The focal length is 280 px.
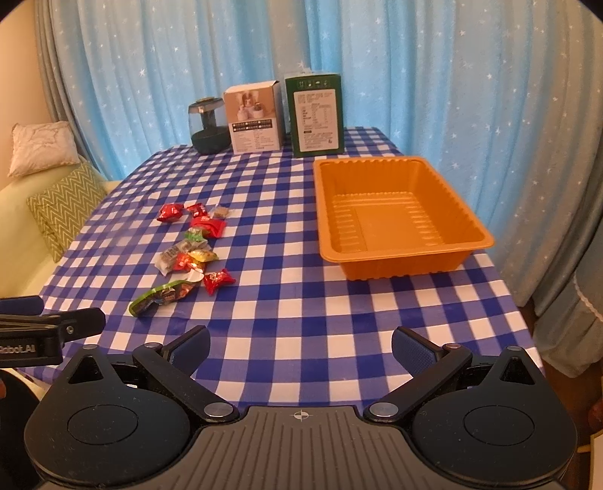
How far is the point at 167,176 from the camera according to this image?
26.14 inches

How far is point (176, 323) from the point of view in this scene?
1.045ft

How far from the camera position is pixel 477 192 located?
863 mm

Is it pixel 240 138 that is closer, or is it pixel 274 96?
pixel 274 96

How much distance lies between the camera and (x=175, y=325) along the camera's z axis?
318 millimetres

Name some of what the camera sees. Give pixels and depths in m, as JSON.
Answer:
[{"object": "empty orange tray", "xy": [396, 219], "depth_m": 0.438}]

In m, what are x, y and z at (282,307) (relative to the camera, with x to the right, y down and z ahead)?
(-0.020, 0.054, 0.327)

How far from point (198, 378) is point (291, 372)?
3.86 inches

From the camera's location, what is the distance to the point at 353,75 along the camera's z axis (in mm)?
731

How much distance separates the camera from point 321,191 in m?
0.395

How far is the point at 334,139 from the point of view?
0.623 metres

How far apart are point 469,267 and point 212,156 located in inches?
27.33

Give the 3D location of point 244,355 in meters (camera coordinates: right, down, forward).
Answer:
(-0.058, 0.100, 0.282)

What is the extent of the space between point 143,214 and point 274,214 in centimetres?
29.8

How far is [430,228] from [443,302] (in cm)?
15.0

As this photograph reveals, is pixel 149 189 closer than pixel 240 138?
Yes

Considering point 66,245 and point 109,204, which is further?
point 66,245

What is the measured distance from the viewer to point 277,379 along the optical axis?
0.258 metres
